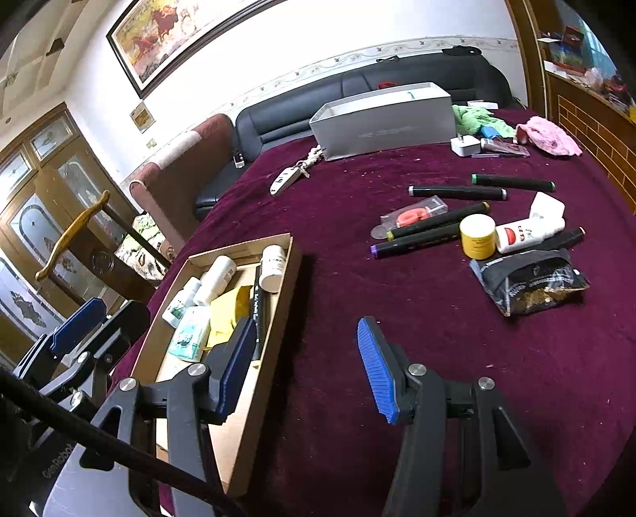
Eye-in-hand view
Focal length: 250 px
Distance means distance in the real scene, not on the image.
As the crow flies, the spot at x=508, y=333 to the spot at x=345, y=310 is one hundred sixty-eight millimetres.
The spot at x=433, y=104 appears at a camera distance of three hundred thirty-one millimetres.
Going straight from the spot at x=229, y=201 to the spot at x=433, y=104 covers four hundred eighty-one millimetres.
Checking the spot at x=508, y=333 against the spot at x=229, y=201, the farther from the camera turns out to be the spot at x=229, y=201.
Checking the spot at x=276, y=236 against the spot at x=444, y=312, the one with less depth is the spot at x=444, y=312.
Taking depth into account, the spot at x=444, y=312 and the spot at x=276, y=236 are two hundred sixteen millimetres apart.
